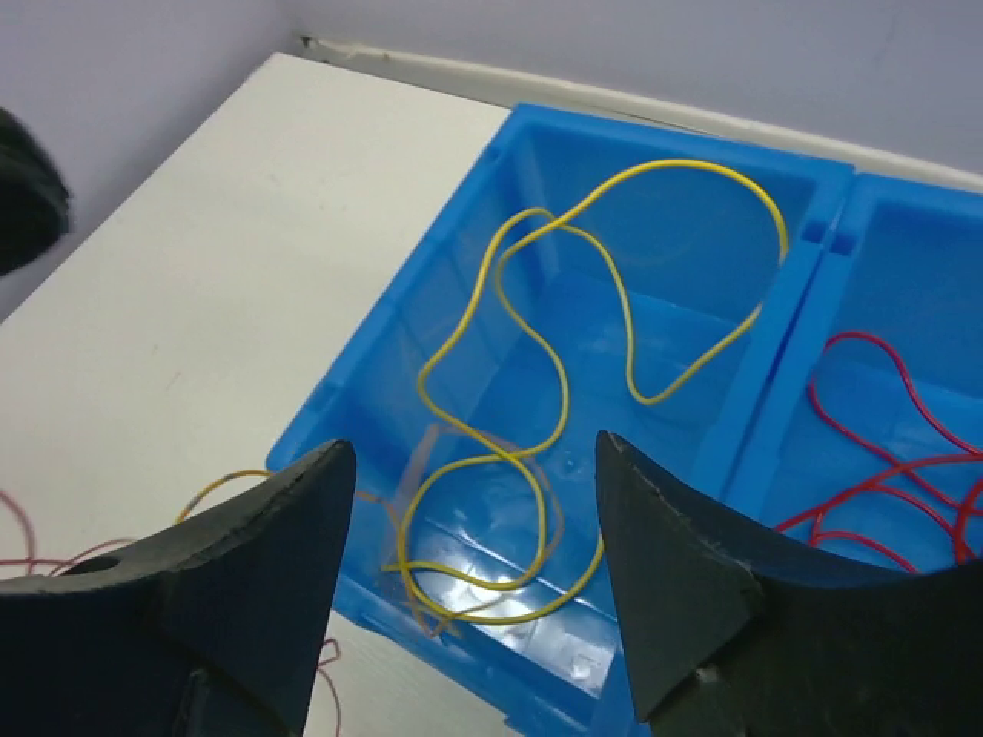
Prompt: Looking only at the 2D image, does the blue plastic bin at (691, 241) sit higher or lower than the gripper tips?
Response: Higher.

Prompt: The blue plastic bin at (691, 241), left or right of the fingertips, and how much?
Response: Right: 4.0 inches.

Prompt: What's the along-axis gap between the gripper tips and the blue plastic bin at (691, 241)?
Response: 6.2 inches.

